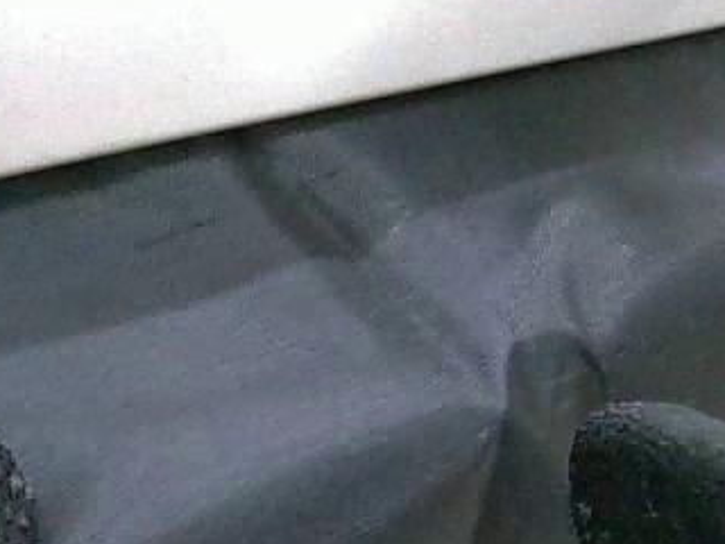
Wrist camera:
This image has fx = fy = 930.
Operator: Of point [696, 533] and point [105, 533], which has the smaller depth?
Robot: Point [696, 533].
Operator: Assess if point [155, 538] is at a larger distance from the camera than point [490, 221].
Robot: No.
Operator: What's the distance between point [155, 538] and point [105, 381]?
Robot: 2.9 cm.
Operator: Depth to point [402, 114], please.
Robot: 20.3 cm.
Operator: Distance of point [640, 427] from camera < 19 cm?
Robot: Yes.
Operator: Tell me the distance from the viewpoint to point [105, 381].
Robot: 12.9 cm.
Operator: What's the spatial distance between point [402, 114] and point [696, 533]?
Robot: 13.4 cm.
